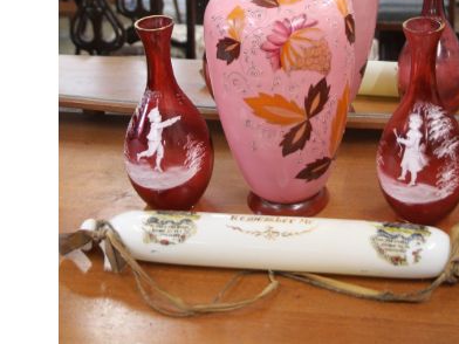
Question: Determine the distance from the red cranberry glass vase seen at (x=422, y=138) to the large pink opaque vase seen at (x=281, y=68).
Answer: 15.1 cm.

Question: What is the distance between the camera and the large pink opaque vase seen at (x=281, y=68)?
Answer: 111.3 cm.

Question: Find the depth of the point at (x=361, y=112).
Answer: 139.6 cm.

Question: i need the depth for the point at (x=194, y=183)
Answer: 119.7 cm.

